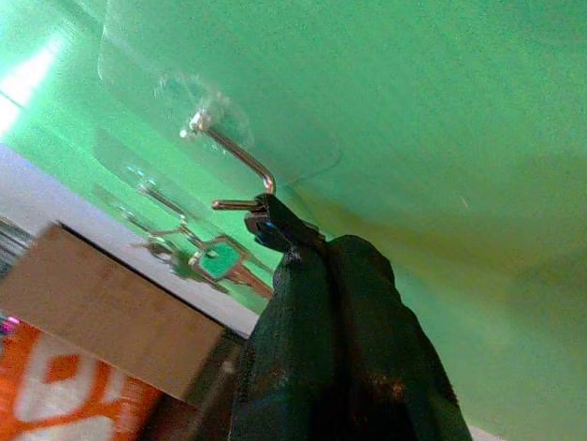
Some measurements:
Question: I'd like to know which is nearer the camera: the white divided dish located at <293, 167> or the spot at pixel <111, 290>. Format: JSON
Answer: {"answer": null}

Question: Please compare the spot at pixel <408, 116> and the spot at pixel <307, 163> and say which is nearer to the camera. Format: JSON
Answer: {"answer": "spot at pixel <408, 116>"}

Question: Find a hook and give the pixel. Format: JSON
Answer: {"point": [238, 156]}

